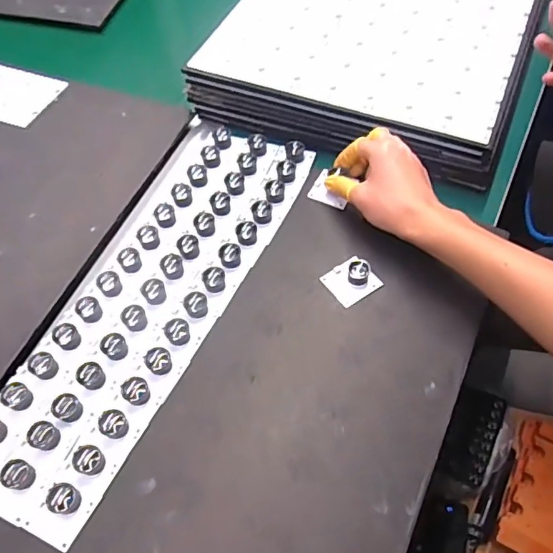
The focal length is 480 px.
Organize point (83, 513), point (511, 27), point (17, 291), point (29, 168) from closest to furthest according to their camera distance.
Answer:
point (83, 513) → point (17, 291) → point (29, 168) → point (511, 27)

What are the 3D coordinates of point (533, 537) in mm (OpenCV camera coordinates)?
(449, 453, 743)

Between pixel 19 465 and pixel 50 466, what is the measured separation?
2.3 centimetres

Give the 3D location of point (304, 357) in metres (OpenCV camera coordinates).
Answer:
(0.026, 0.078, 0.435)

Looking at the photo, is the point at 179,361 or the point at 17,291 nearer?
the point at 179,361

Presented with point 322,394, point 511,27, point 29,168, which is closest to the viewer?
point 322,394

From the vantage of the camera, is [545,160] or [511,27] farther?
[545,160]

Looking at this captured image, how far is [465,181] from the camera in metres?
0.563

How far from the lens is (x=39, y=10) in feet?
2.670

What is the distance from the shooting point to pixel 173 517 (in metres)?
0.346

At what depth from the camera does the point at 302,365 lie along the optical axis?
0.430m

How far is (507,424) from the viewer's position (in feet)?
2.955

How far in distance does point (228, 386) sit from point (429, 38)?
1.655 feet

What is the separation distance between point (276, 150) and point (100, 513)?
0.436 m

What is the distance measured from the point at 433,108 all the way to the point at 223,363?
36.6 centimetres

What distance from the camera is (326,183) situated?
1.807 feet

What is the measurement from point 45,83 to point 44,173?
15.8 centimetres

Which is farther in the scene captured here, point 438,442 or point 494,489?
point 494,489

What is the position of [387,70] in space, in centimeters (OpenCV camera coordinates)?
(13.1, -22.8, 61.0)

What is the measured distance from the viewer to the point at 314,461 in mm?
371

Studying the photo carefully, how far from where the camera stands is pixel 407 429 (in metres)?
0.387

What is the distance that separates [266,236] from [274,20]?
31.1 centimetres

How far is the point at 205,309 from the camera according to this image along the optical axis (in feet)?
1.514
